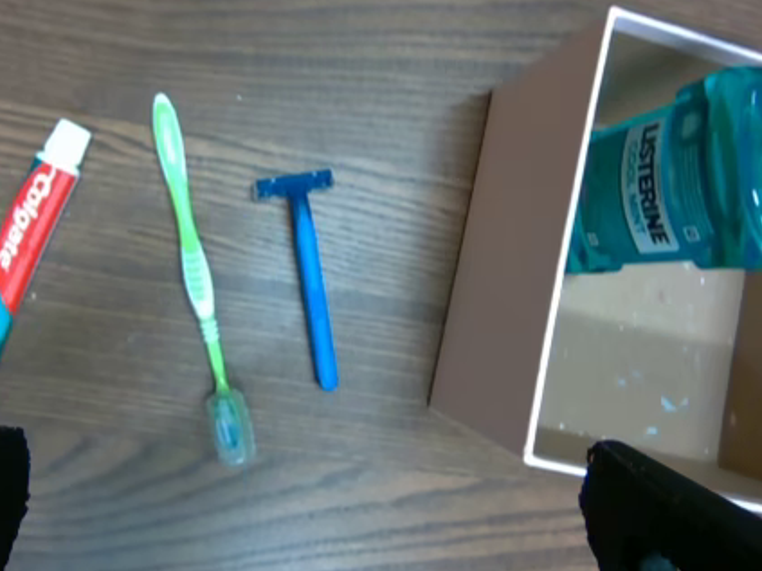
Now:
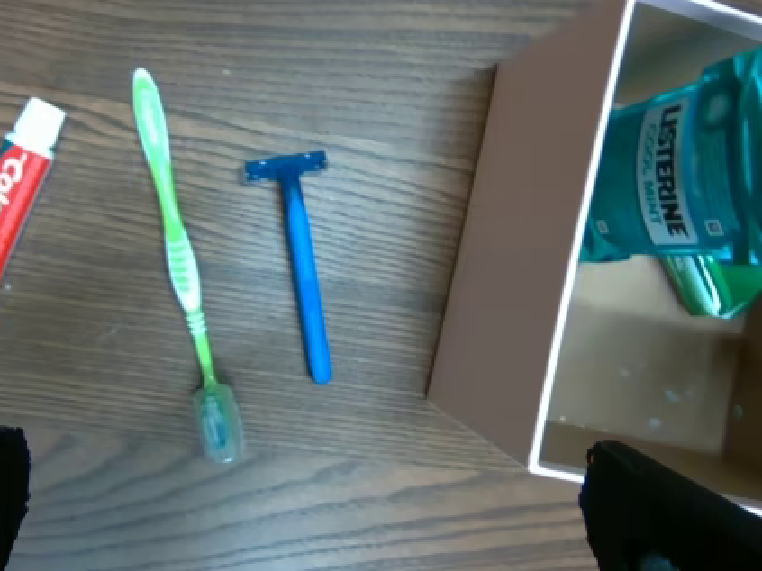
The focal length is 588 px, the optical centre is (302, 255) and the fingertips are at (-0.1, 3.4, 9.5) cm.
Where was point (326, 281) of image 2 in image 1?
[332, 292]
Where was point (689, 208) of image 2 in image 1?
[669, 217]
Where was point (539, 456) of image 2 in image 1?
[534, 448]
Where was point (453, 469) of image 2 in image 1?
[455, 475]
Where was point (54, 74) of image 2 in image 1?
[80, 99]
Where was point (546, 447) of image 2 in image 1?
[541, 441]
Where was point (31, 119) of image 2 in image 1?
[59, 139]
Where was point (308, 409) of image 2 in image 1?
[316, 415]
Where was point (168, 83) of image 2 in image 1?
[185, 108]
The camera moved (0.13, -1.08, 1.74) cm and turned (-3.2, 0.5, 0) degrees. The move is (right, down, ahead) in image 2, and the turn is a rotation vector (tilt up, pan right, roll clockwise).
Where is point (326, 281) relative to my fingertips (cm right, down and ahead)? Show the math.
Match in image 1: (332, 292)
Lens distortion: small
With the camera's turn undone = (332, 292) rotated by (3.2, -0.5, 0) degrees = (327, 259)
Disparity in y = 259 - 281 = -22 px
Pixels from centre = 259 - 255 = 4 px
Depth = (focal length × move down - pixels from centre × move ahead) / disparity = (588 × (-1.08) - 4 × 1.74) / (-22) = (-635.04 - 6.96) / (-22) = -642 / (-22) = 29.2 cm
Right of the camera = (x - centre x) × depth / focal length = (326 - 302) × 29.2 / 588 = 1.2 cm
Down from the camera = (y - centre y) × depth / focal length = (281 - 255) × 29.2 / 588 = 1.3 cm
Offset = (right, down, depth) - fingertips = (1.2, 1.3, 29.2) - (-0.1, 3.4, 9.5) = (1.3, -2.1, 19.7) cm
Between the fingers? no
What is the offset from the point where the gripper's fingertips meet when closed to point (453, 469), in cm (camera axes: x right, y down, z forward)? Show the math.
Match in image 1: (455, 475)
Lens distortion: small
With the camera's turn undone = (455, 475) rotated by (3.2, -0.5, 0) degrees = (447, 438)
Disparity in y = 438 - 469 = -31 px
Pixels from centre = 438 - 255 = 183 px
Depth = (focal length × move down - pixels from centre × move ahead) / disparity = (588 × (-1.08) - 183 × 1.74) / (-31) = (-635.04 - 318.42) / (-31) = -953.46 / (-31) = 30.8 cm
Right of the camera = (x - centre x) × depth / focal length = (453 - 302) × 30.8 / 588 = 7.9 cm
Down from the camera = (y - centre y) × depth / focal length = (469 - 255) × 30.8 / 588 = 11.2 cm
Offset = (right, down, depth) - fingertips = (7.9, 11.2, 30.8) - (-0.1, 3.4, 9.5) = (8.0, 7.8, 21.3) cm
Between the fingers? no
